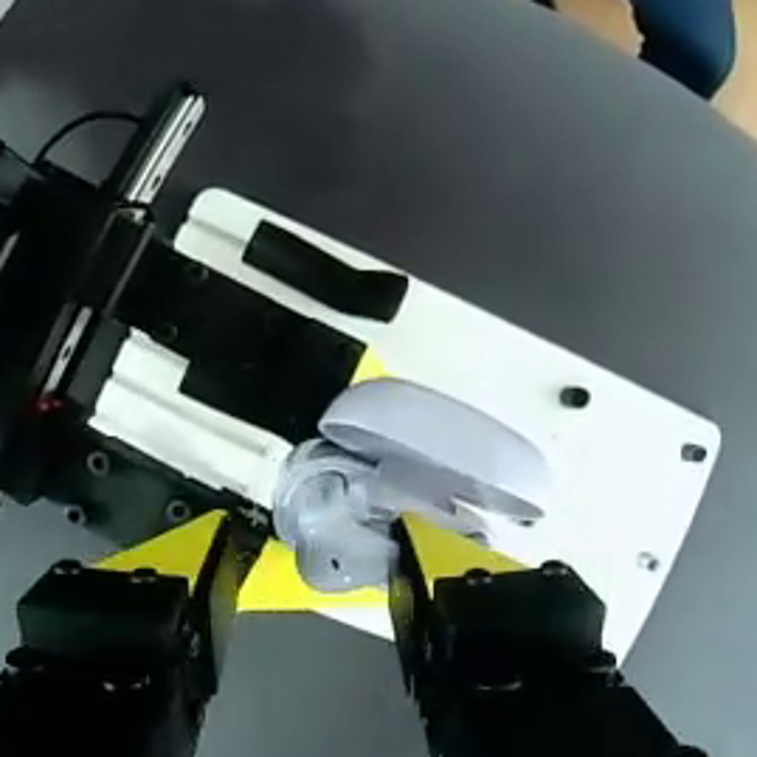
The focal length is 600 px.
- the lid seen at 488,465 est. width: 14 millimetres
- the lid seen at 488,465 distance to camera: 102 millimetres
